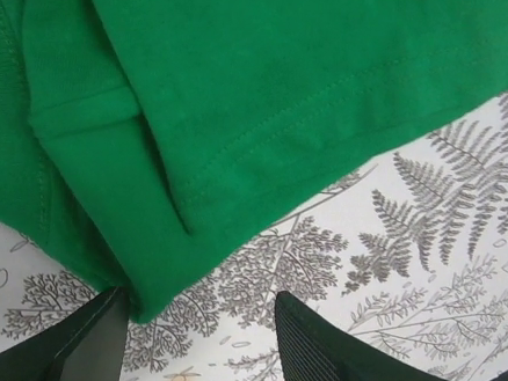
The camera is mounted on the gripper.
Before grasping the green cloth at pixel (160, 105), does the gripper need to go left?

yes

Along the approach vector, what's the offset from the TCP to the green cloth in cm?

3.4 centimeters

